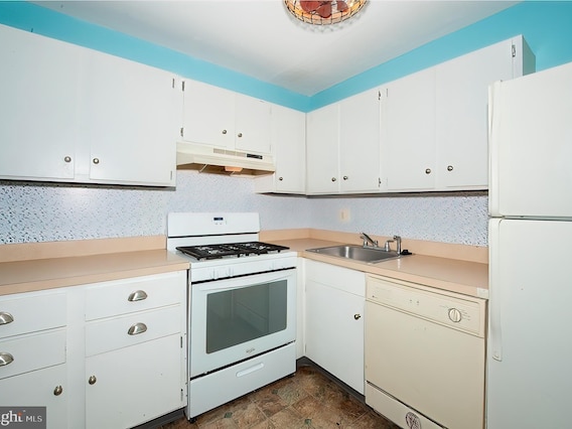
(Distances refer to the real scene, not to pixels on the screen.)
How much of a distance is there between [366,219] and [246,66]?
1.72 meters

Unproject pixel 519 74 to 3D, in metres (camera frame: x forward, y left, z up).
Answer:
(1.35, -1.19, 0.72)

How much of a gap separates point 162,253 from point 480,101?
223 centimetres

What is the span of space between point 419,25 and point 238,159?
1.56m

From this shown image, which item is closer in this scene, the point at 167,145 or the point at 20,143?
the point at 20,143

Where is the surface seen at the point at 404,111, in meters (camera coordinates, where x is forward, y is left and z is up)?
(1.86, -0.82, 0.71)

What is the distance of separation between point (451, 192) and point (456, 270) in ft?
2.07

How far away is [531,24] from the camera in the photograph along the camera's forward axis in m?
1.55

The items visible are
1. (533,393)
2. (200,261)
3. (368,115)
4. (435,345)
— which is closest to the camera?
(533,393)

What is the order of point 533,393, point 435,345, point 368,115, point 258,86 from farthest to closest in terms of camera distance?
point 258,86, point 368,115, point 435,345, point 533,393

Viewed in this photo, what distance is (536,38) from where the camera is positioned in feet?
5.02

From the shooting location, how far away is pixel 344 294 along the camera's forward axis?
6.09 feet

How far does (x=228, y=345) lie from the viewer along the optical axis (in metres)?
1.81

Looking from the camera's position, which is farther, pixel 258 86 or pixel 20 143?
pixel 258 86

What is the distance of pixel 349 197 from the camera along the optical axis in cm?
266

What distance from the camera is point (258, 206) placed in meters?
2.72

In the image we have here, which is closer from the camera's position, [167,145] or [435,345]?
[435,345]

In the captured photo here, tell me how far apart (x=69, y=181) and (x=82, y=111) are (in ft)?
1.37

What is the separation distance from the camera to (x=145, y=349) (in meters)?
1.56

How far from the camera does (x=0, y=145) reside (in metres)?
1.48

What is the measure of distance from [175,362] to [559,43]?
2.84 m

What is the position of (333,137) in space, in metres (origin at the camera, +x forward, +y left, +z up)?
(2.40, -0.43, 0.68)

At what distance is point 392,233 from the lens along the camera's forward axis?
2.28 meters
